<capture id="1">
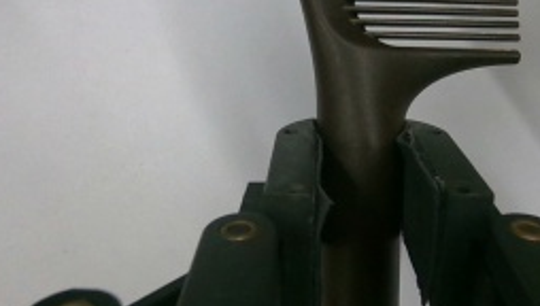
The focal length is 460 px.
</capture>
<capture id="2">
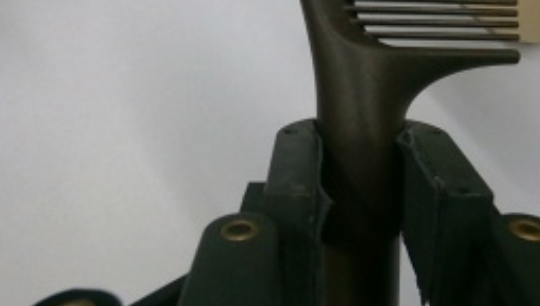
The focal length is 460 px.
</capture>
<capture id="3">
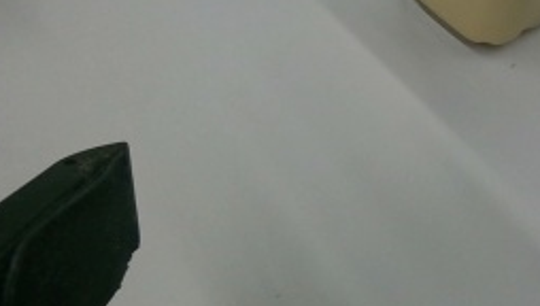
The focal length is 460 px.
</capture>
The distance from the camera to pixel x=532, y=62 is 24.6 centimetres.
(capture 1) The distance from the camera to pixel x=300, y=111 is 18.0 centimetres.
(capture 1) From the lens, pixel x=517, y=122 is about 16.7 centimetres away.
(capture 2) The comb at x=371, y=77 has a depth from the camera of 7.7 centimetres.
